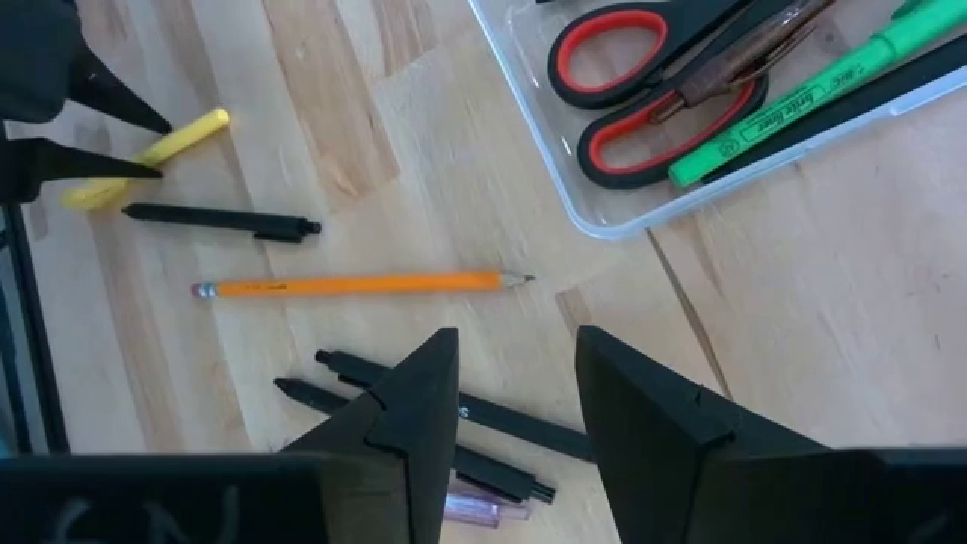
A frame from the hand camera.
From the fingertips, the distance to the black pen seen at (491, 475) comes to 12 cm.
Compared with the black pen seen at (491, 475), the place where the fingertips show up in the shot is higher.
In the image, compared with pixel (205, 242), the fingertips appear lower.
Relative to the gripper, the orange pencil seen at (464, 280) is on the left.
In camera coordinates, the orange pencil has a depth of 22 cm.
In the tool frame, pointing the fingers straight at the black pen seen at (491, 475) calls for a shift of 1 cm left and 10 cm down.
